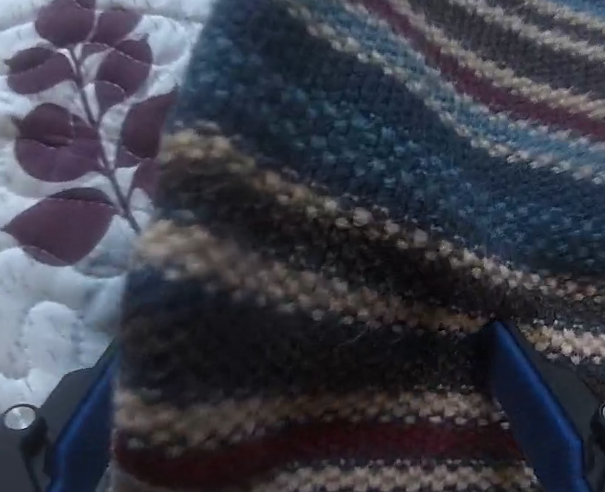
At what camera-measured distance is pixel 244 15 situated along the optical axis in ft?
0.274

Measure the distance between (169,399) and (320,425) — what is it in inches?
1.52

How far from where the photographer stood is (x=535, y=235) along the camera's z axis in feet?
0.369

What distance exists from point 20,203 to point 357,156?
9.2 centimetres

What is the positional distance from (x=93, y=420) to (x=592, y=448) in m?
0.094

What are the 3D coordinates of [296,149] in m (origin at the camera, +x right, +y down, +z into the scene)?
(-0.001, -0.019, 0.087)

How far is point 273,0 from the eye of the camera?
0.282 ft

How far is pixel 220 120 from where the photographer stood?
0.261 ft

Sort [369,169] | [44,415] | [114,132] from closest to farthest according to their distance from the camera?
[44,415] → [369,169] → [114,132]

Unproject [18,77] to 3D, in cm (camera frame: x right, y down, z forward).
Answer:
(-8.9, -4.9, 11.3)

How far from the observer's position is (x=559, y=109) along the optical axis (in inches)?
4.97

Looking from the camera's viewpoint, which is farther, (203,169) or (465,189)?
(465,189)

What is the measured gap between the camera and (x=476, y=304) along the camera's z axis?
4.18 inches

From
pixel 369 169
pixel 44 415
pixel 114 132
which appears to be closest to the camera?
pixel 44 415

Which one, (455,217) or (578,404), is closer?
(578,404)

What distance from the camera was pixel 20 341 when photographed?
0.338 feet

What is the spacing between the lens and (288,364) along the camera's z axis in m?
0.092

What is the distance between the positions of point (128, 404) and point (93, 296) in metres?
0.045

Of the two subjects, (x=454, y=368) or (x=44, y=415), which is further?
(x=454, y=368)

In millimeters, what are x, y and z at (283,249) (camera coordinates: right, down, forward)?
(-4, 1, 88)

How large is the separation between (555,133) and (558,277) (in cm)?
4.6

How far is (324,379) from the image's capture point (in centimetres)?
9.7

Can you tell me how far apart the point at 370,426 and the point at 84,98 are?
120 millimetres
